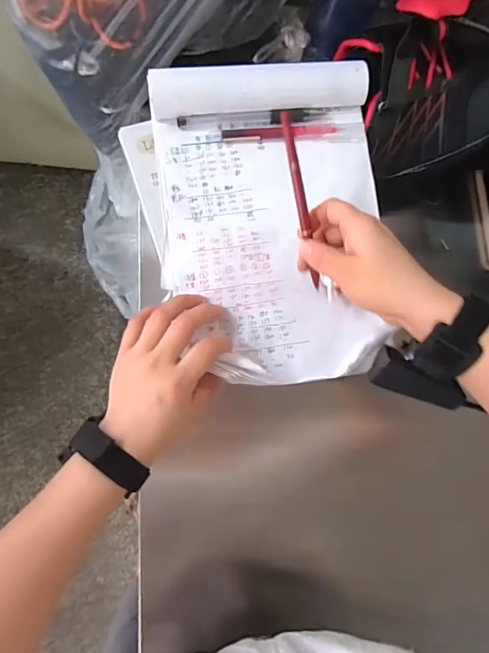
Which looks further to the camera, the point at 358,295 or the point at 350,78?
the point at 350,78

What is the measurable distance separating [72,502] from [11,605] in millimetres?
71

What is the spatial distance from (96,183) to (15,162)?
1.866 ft

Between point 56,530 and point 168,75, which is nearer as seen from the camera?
point 56,530

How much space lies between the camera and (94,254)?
2.495ft

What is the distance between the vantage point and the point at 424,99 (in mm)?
415

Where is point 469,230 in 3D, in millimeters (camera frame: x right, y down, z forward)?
(277, -118, 543)

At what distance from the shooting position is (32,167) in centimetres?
120.6

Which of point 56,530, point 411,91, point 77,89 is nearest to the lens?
point 56,530

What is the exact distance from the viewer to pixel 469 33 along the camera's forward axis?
387 mm

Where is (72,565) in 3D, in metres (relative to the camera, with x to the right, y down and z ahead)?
(-0.127, 0.176, 0.325)

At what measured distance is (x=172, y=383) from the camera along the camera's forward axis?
0.326 meters

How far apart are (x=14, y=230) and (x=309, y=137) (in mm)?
1057

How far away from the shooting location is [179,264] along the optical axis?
1.276 feet

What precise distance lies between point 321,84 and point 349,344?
23.2 centimetres

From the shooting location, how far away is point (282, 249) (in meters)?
0.397

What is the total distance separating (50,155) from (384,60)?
100.8 cm

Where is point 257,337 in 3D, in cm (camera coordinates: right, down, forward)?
(1.1, 0.9, 38.6)

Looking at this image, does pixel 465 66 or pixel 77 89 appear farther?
pixel 77 89

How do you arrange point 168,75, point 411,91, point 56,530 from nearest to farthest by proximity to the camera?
point 56,530 → point 168,75 → point 411,91

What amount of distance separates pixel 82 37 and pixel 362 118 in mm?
267

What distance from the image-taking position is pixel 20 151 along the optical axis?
3.645 ft

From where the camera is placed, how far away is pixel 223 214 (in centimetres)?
39.5
